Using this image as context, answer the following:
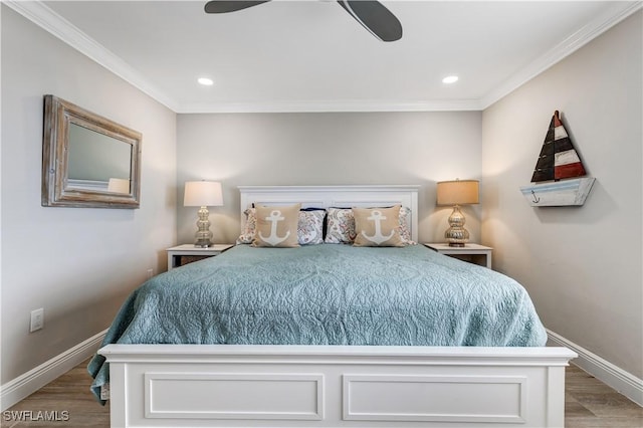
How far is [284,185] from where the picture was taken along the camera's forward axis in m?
3.30

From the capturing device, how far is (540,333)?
1.34 metres

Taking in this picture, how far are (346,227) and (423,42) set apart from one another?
5.42 feet

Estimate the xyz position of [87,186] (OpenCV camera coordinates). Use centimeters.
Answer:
(-169, -20, 207)

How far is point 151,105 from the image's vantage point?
114 inches

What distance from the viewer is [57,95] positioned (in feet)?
6.21

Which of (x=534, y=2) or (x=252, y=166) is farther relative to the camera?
(x=252, y=166)

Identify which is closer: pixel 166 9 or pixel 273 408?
pixel 273 408

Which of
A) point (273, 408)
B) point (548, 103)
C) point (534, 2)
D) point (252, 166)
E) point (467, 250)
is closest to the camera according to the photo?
point (273, 408)

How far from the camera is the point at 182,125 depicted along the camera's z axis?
334cm

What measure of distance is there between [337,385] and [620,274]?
1855mm

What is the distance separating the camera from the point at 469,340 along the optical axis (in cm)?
135

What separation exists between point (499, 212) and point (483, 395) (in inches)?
85.8

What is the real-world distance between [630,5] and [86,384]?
403cm

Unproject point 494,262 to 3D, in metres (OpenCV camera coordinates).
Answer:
(1.86, 0.52, 3.06)

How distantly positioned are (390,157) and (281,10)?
196 centimetres

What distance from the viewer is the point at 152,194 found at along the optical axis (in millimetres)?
2906

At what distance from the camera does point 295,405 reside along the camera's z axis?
1.32 m

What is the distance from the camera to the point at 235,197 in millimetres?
3340

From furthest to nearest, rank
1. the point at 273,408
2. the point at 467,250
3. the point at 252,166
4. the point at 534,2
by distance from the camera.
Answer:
the point at 252,166
the point at 467,250
the point at 534,2
the point at 273,408

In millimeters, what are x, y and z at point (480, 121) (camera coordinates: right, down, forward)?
(1822, -1063, 3273)

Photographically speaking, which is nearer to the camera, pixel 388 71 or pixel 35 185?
pixel 35 185

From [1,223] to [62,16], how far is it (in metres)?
1.35
